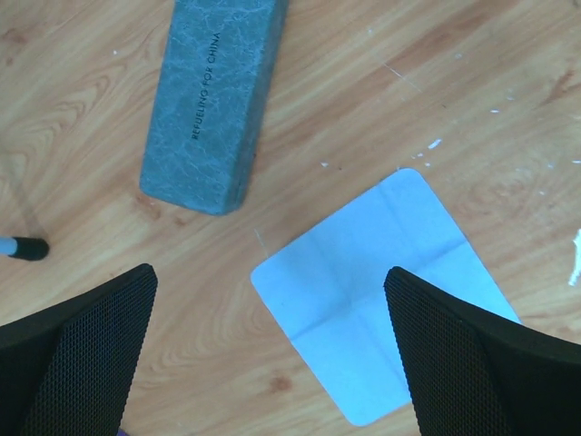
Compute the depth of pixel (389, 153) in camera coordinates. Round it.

Its depth is about 0.26 meters.

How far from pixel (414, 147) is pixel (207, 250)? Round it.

I'd say 0.16 meters.

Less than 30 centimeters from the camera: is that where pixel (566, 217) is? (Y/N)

Y

